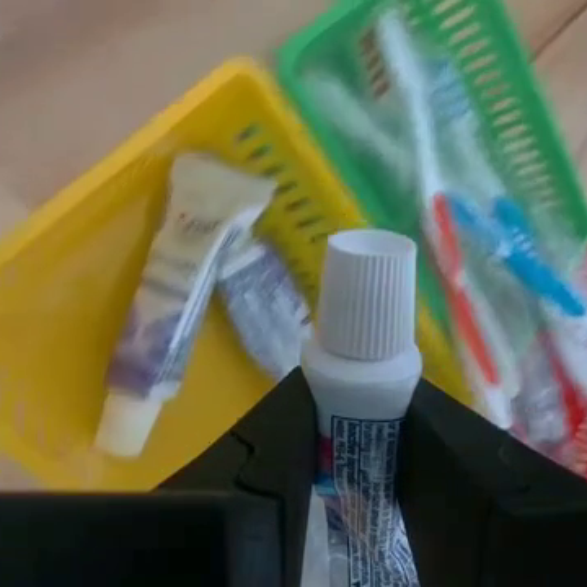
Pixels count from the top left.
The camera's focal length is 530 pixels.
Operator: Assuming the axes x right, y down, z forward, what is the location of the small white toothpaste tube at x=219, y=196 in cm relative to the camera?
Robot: [-2.9, -3.3, 17.1]
